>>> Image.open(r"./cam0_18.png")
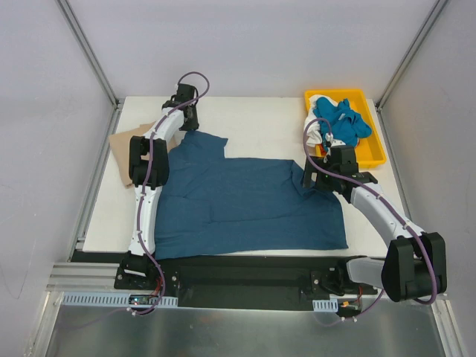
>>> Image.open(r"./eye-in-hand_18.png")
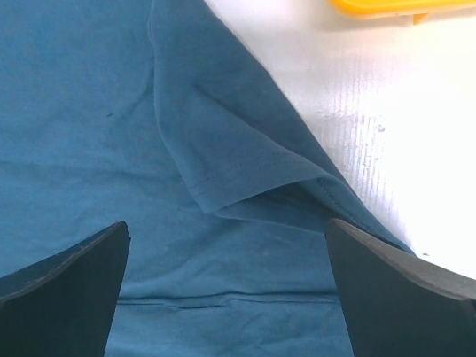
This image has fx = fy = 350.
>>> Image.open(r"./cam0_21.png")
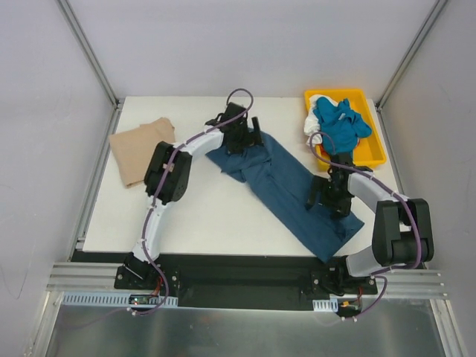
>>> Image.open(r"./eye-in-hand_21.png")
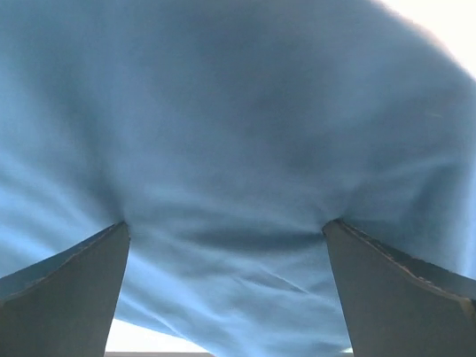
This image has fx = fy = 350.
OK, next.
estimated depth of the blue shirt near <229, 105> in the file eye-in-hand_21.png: 114 millimetres
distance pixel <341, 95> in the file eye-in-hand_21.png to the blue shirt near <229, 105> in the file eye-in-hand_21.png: 36 millimetres
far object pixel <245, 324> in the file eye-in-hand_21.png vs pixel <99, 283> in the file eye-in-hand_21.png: Pixel <245, 324> in the file eye-in-hand_21.png
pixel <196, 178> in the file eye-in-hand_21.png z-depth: 132 millimetres
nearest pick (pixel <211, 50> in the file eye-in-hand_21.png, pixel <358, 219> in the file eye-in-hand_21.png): Pixel <211, 50> in the file eye-in-hand_21.png
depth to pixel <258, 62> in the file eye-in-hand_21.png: 105 millimetres
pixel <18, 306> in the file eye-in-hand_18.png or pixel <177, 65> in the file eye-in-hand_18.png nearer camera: Pixel <18, 306> in the file eye-in-hand_18.png
